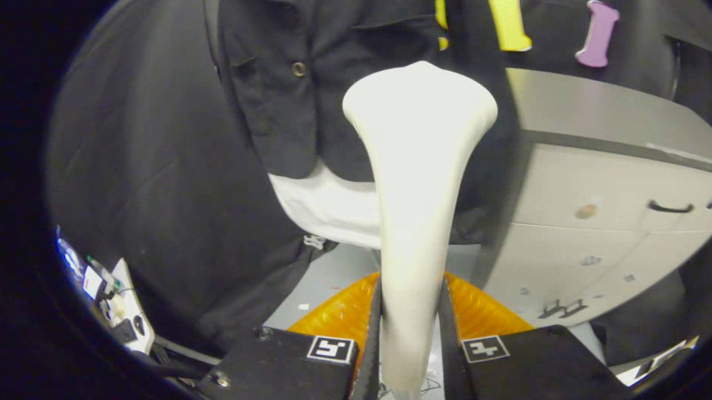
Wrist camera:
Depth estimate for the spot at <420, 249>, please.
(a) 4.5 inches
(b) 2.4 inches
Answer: a
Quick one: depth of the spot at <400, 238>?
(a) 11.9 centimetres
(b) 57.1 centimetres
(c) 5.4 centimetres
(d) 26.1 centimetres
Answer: a
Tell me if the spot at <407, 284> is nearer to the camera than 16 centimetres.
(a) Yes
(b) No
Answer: a
